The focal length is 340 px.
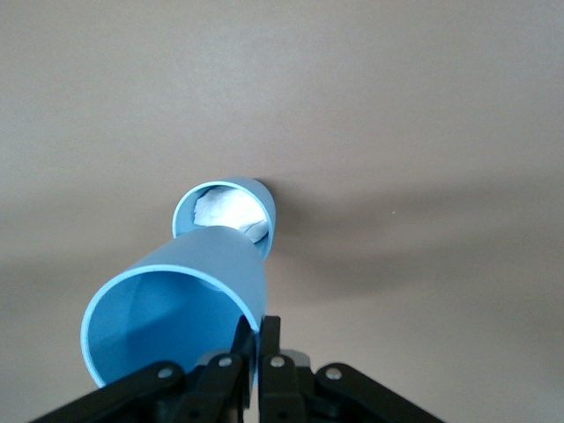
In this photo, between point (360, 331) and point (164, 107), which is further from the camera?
point (360, 331)

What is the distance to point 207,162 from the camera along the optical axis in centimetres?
35.6

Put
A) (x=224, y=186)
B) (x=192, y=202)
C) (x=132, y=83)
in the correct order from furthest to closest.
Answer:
(x=132, y=83) > (x=224, y=186) > (x=192, y=202)

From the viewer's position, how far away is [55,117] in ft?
1.178

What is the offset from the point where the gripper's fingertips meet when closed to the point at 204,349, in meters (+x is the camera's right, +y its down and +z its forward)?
(-0.035, 0.018, 0.029)

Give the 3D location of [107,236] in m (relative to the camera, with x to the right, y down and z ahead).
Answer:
(-0.202, 0.027, 0.386)

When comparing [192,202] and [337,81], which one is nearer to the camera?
[192,202]

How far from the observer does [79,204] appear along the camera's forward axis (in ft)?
1.245

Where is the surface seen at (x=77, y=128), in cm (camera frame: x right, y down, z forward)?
(-22.0, -9.0, 36.0)

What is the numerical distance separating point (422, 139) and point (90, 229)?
0.372 m

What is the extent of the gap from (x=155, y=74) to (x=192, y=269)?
270 millimetres

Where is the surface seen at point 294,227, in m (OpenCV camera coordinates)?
(0.011, 0.016, 0.365)

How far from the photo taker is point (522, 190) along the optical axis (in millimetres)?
337

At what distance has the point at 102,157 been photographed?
0.365 metres

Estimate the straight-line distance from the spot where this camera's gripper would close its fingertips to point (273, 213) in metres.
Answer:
0.165

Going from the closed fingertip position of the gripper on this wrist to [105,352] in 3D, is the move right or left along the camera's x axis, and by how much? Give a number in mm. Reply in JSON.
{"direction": "left", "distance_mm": 74}

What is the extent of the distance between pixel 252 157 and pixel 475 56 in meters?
0.230

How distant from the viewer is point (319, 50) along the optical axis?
322 millimetres

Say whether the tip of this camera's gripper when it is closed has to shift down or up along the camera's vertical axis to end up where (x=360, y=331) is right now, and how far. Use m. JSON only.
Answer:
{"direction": "down", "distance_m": 0.076}

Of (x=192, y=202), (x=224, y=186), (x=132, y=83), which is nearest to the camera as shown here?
(x=192, y=202)

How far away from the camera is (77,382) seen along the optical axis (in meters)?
0.437

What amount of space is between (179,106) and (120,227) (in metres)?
0.152

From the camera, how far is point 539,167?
33.0 centimetres

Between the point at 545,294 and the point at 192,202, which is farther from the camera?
the point at 545,294

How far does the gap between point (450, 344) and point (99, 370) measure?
1.191 feet

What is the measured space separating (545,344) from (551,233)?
0.418 feet

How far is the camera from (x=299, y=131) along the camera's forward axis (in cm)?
34.1
